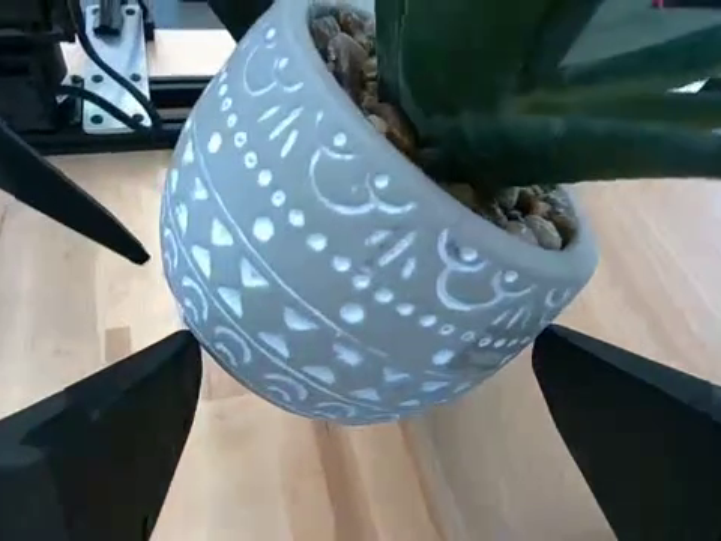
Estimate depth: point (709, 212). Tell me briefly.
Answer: The distance from the camera to point (709, 212) is 19.4in.
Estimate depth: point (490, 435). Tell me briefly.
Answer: The distance from the camera to point (490, 435) is 12.0in.
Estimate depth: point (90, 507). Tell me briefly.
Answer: The distance from the camera to point (90, 507) is 2.5in.
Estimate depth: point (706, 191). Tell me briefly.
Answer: The distance from the camera to point (706, 191) is 20.3in.
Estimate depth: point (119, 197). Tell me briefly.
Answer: The distance from the camera to point (119, 197) is 13.9in.
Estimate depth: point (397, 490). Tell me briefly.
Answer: The distance from the camera to point (397, 490) is 10.7in.
